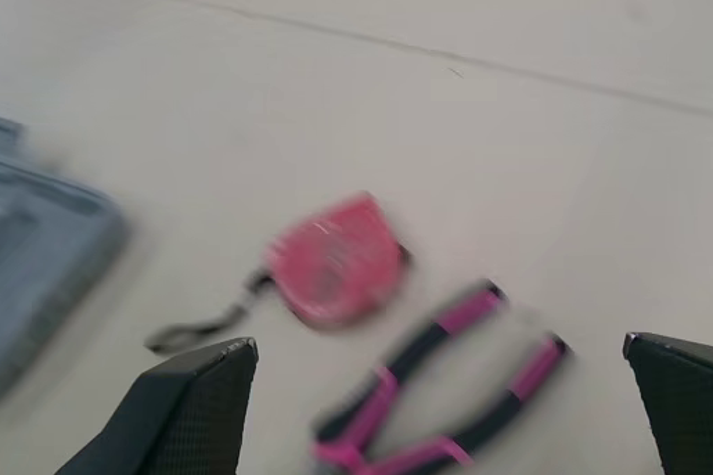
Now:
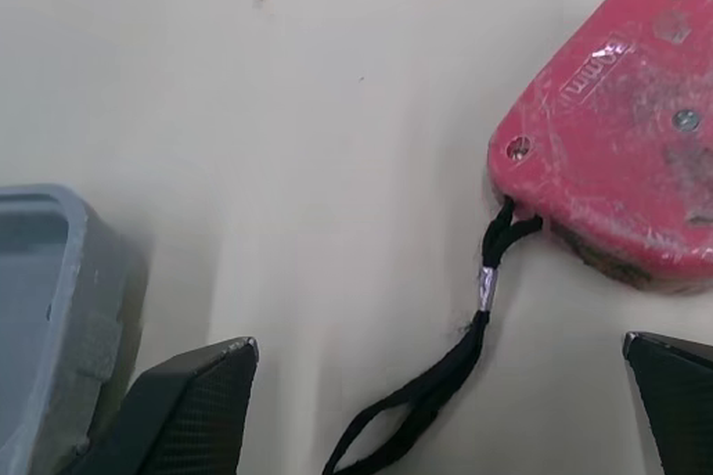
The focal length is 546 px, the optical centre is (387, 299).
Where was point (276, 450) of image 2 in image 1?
[138, 334]
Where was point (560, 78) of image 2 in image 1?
[306, 228]
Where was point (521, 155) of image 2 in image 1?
[278, 252]
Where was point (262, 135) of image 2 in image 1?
[208, 201]
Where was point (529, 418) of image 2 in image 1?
hidden
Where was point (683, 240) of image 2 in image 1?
[310, 305]
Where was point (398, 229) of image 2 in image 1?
[237, 265]
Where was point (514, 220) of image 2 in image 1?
[273, 278]
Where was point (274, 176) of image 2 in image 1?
[203, 222]
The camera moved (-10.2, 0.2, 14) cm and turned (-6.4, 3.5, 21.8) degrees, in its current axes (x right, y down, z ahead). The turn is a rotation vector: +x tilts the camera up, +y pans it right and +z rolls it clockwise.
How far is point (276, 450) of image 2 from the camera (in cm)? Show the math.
In image 1: (138, 334)
Lens distortion: small
With the camera's turn undone = (138, 334) rotated by (6.4, -3.5, -21.8) degrees = (120, 373)
Shift in x = 120 - 276 = -156 px
Pixels from centre = 120 - 387 = -267 px
Depth = (focal length * move right - pixels from centre * move ahead) / shift = (546 * (-10.2) - (-267) * 14) / (-156) = (-5569.2 - (-3738)) / (-156) = -1831.2 / (-156) = 11.7 cm
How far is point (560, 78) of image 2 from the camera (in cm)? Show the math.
In image 1: (306, 228)
Lens distortion: small
With the camera's turn undone = (306, 228) rotated by (6.4, -3.5, -21.8) degrees = (238, 208)
Shift in x = 238 - 560 = -322 px
Pixels from centre = 238 - 387 = -149 px
Depth = (focal length * move right - pixels from centre * move ahead) / shift = (546 * (-10.2) - (-149) * 14) / (-322) = (-5569.2 - (-2086)) / (-322) = -3483.2 / (-322) = 10.8 cm
